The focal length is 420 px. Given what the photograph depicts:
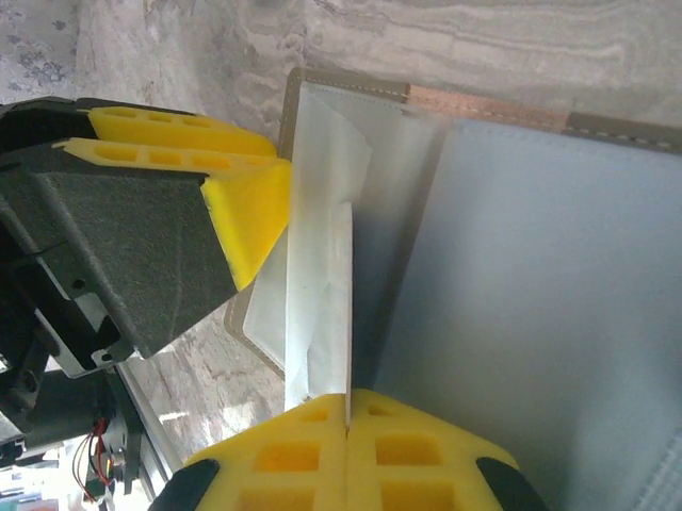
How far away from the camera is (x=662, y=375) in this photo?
0.223 ft

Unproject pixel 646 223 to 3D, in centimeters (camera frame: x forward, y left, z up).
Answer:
(6.9, -5.1, 0.6)

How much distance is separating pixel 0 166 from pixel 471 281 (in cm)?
11.1

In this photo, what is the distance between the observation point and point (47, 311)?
110 millimetres

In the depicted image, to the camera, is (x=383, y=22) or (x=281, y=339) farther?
(x=281, y=339)

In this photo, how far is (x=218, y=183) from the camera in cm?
10.4

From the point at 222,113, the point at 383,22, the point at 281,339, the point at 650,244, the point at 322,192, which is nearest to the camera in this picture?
the point at 650,244

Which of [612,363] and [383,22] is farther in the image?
[383,22]

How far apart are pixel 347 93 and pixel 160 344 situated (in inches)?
3.65

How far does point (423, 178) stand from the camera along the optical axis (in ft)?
0.34

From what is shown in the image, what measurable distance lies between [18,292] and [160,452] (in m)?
0.22

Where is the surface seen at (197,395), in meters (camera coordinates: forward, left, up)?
(0.225, 0.079, -0.076)

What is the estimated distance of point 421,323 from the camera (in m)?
0.11

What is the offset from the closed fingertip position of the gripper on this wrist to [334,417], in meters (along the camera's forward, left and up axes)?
(-0.015, 0.003, 0.005)

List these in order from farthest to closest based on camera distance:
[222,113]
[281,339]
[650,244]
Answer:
[222,113] → [281,339] → [650,244]

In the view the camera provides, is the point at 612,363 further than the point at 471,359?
No

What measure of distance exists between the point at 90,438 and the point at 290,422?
354mm

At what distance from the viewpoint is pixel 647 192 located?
0.227 ft

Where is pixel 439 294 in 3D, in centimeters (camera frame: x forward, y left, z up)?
(10.2, -2.4, -0.9)

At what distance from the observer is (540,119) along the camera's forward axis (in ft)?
0.27

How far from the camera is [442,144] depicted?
0.10 m

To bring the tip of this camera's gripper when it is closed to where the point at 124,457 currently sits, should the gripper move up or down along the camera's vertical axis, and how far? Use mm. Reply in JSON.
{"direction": "down", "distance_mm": 122}

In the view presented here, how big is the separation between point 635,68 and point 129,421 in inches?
14.39

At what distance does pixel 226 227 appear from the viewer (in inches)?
4.35

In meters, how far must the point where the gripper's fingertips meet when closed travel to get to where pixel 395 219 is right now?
0.05

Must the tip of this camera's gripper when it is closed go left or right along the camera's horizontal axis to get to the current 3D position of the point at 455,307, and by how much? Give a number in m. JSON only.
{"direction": "right", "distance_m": 0.026}

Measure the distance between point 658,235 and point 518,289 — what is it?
26 mm
